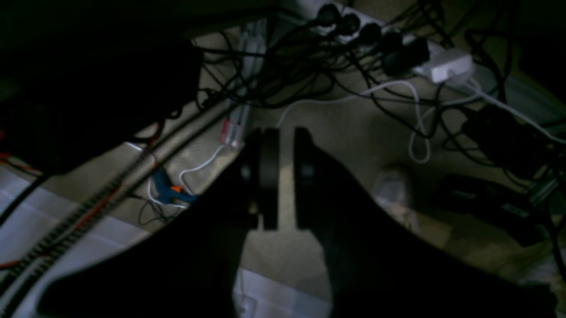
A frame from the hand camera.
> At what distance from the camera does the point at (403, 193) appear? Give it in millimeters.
540 millimeters
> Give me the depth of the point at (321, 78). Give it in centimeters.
49.8 centimeters
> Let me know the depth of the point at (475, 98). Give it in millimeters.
471 millimeters
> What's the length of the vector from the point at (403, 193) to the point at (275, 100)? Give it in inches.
13.8 inches
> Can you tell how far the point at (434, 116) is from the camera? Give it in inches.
19.8 inches
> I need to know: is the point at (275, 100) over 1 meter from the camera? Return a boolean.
false
